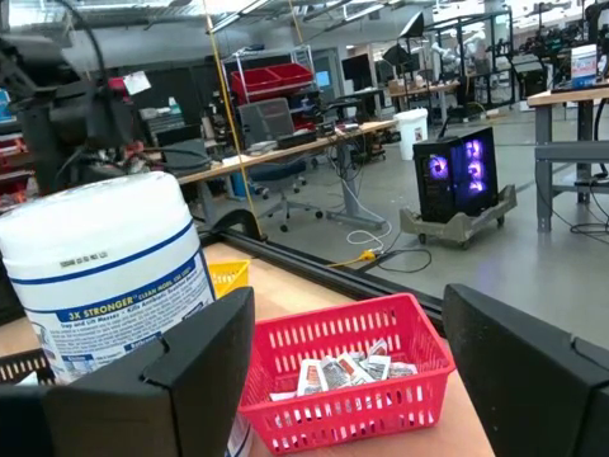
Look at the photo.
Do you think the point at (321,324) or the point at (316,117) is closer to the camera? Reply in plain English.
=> Looks like the point at (321,324).
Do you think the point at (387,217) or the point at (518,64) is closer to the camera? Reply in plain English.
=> Looks like the point at (387,217).
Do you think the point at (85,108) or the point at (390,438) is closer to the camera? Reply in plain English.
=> Looks like the point at (390,438).
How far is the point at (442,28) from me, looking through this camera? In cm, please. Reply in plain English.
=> I'd estimate 458 cm.
